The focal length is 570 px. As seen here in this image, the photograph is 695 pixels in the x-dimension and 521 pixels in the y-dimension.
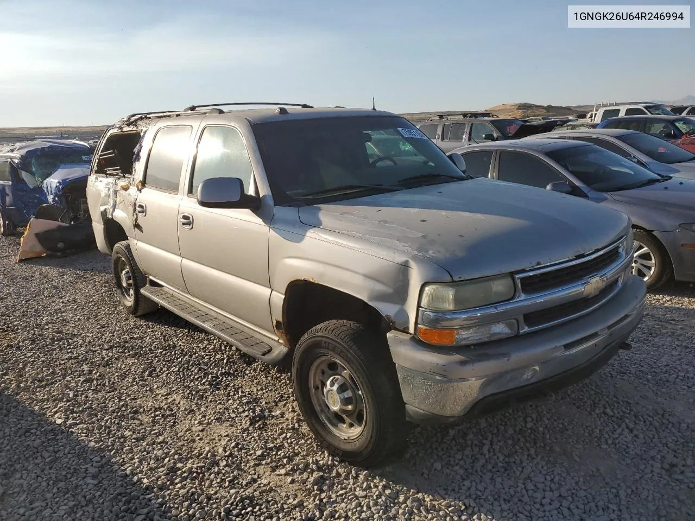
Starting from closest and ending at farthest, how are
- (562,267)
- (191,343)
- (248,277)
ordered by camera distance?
(562,267) < (248,277) < (191,343)

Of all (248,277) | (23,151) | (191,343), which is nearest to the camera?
(248,277)

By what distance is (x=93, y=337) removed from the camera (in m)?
5.46

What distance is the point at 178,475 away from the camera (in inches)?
128

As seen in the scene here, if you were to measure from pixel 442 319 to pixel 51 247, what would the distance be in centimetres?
817

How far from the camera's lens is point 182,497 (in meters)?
3.06

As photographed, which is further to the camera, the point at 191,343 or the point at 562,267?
the point at 191,343

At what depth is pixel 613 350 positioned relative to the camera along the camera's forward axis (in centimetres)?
314

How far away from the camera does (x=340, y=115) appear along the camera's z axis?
14.3 feet

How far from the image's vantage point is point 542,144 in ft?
22.4

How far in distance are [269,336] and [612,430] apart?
2203 mm

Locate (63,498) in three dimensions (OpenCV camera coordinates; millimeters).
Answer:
(-1550, 1298, 3105)

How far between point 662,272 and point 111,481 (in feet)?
16.7

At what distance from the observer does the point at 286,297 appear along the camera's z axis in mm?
3443

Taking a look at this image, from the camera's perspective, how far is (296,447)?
346 centimetres

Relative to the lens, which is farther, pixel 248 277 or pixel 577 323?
pixel 248 277

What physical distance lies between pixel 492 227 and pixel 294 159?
1492mm

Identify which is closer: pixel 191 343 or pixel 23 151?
pixel 191 343

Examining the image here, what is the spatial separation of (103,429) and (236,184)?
1.88m

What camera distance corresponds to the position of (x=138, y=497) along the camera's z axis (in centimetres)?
308

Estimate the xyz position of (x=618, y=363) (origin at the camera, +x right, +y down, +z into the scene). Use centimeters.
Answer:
(201, 76, 422)

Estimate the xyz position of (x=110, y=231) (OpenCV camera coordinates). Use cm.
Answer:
(-256, -31, 615)

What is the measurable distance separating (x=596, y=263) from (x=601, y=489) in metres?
1.17
